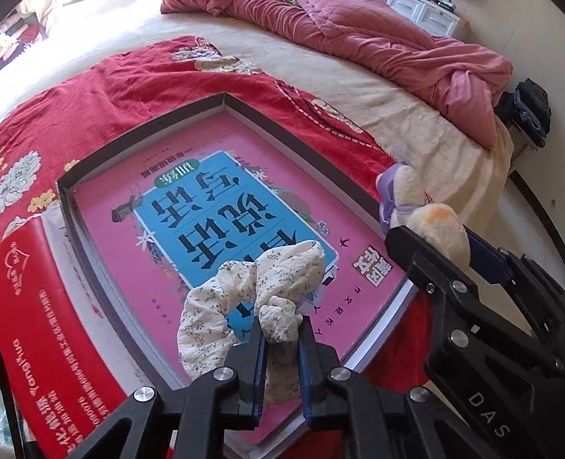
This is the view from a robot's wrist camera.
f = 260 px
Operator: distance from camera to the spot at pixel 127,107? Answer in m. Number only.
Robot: 0.295
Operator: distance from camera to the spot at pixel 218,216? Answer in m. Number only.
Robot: 0.221
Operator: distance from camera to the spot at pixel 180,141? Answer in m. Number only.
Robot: 0.263
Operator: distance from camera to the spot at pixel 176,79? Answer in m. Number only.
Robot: 0.318
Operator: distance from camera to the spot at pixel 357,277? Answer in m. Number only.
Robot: 0.214
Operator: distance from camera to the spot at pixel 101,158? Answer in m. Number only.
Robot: 0.215
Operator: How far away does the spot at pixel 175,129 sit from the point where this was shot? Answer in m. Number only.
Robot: 0.267
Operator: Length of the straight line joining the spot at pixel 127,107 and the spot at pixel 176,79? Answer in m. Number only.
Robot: 0.084
